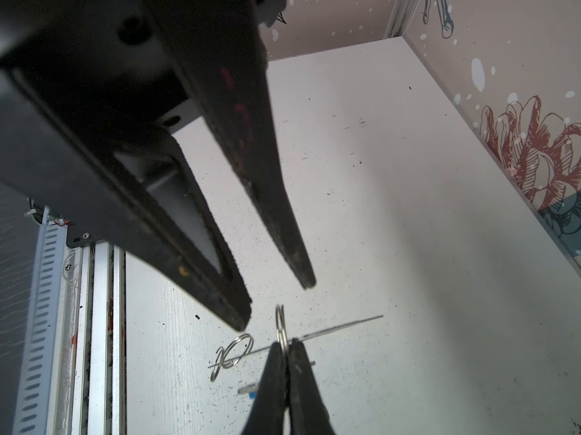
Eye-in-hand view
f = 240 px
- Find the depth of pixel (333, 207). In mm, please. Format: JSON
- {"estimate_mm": 444}
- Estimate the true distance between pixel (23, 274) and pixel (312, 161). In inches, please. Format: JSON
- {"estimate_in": 20.2}
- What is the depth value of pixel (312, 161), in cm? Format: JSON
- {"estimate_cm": 48.2}
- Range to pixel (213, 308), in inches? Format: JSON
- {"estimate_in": 2.9}
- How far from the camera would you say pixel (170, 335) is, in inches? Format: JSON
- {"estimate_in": 14.1}
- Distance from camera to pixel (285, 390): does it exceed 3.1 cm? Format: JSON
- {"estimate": true}
